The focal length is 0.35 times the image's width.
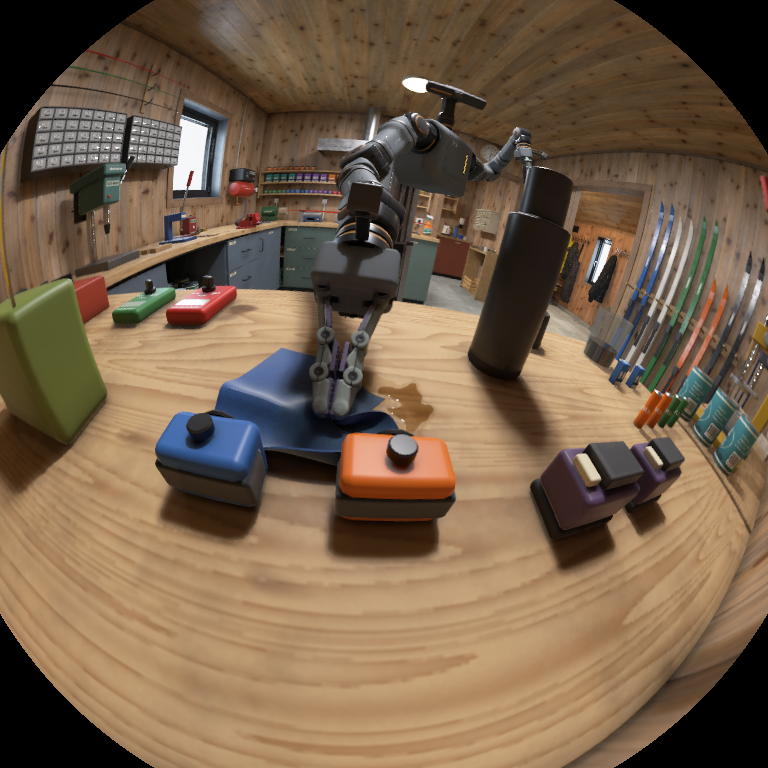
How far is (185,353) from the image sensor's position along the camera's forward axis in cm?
25.6

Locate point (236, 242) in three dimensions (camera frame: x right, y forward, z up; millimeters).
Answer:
(-1100, 1612, 1056)

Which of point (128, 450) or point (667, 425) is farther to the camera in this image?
point (667, 425)

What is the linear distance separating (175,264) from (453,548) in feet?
7.71

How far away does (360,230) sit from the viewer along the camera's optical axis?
0.20m

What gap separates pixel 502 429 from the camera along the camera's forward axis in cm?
23.6

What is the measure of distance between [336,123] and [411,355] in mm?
3832

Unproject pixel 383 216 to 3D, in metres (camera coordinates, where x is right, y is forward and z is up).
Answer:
(-0.001, 0.238, 0.170)

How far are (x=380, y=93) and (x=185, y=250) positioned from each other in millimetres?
2557

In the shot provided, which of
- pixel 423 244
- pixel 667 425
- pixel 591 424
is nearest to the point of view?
pixel 591 424

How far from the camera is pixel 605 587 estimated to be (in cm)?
10.5

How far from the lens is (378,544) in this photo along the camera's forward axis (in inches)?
5.37

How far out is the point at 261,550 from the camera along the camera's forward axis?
119mm

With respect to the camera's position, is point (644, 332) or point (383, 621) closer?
point (383, 621)

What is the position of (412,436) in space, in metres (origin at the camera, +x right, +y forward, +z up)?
(0.017, 0.157, -0.031)

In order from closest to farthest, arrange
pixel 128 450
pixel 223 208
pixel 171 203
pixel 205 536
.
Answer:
1. pixel 205 536
2. pixel 128 450
3. pixel 171 203
4. pixel 223 208

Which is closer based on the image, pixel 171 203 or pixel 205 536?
pixel 205 536

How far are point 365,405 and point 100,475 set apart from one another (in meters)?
0.24

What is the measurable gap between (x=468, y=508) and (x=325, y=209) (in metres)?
3.76

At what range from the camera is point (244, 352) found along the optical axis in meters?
0.28

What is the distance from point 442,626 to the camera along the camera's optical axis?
0.10 metres

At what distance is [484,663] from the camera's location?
0.256 ft

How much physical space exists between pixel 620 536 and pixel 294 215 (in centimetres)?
394.2
